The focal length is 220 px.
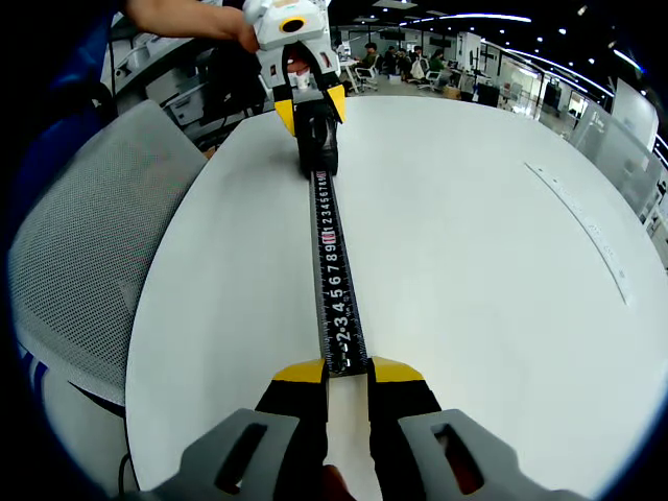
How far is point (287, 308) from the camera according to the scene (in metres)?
0.155

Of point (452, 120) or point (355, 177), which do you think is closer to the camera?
point (355, 177)

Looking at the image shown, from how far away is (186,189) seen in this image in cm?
30.6

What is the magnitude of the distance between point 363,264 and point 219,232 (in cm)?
15.7

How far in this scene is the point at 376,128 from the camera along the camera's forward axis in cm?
34.5

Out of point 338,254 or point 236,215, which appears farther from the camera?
point 236,215

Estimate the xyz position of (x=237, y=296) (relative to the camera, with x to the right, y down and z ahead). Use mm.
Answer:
(-85, 33, 163)

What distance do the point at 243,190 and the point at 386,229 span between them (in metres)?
0.188

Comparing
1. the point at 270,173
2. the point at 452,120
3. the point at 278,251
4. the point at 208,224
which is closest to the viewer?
the point at 278,251

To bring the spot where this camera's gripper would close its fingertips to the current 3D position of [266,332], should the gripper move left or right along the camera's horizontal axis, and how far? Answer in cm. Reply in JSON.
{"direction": "left", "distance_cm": 5.8}

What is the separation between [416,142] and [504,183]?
0.150 m

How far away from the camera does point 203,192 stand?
272 mm

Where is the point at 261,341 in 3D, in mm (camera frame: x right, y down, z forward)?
(-57, 60, 140)

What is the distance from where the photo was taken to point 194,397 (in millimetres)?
112

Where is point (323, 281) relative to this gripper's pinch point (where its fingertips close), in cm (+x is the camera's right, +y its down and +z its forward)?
(-1.7, -4.5, 2.0)

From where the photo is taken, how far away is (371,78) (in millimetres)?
3331

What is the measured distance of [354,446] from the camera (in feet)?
0.310

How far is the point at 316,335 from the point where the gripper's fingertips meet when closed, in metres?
0.028

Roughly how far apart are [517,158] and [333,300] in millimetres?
417

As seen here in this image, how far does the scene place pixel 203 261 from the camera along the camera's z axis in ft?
0.622

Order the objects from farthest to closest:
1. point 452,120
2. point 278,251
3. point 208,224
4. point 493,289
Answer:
point 452,120 > point 208,224 > point 278,251 > point 493,289

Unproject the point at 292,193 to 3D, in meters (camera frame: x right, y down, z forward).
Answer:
(-0.056, -0.071, 0.239)

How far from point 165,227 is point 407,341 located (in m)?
0.347

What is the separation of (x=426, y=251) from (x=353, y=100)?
0.536 m

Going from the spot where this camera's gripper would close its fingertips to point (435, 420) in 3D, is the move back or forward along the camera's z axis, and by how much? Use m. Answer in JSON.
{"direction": "back", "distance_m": 0.072}

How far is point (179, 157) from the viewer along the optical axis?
29.1 centimetres
